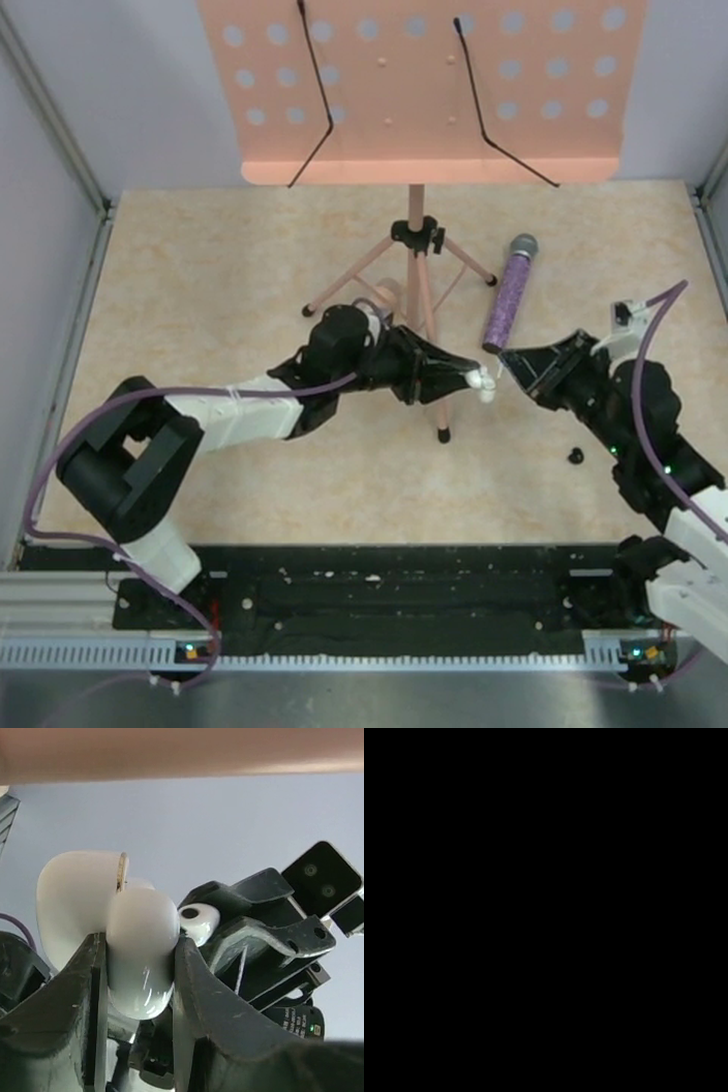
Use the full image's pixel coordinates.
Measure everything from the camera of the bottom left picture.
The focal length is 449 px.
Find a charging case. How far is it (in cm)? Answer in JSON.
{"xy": [140, 941], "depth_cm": 12.7}
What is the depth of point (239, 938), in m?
0.183
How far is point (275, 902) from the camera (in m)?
0.265
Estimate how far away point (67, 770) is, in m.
0.065
